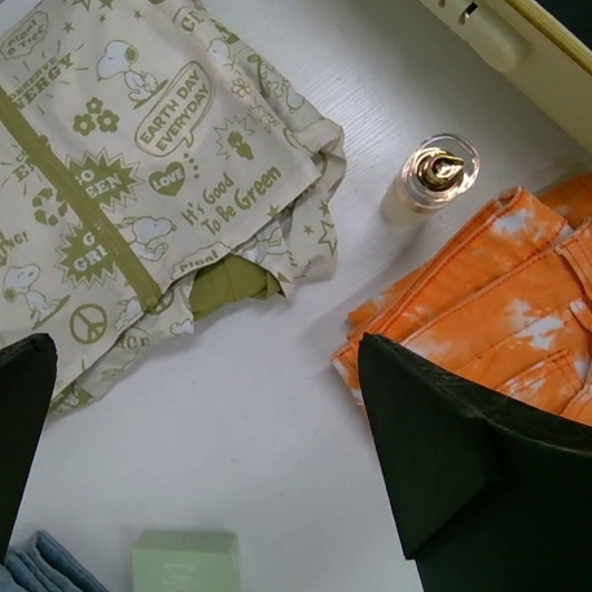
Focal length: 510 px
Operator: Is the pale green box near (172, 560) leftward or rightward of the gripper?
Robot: left
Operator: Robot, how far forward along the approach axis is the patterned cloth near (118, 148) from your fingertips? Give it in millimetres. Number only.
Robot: 248
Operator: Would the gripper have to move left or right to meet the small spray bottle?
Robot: right
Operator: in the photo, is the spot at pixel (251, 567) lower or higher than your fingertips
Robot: Lower.
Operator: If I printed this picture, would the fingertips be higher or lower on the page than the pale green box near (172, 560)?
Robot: Higher.
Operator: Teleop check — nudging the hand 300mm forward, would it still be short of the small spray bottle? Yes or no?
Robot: No.
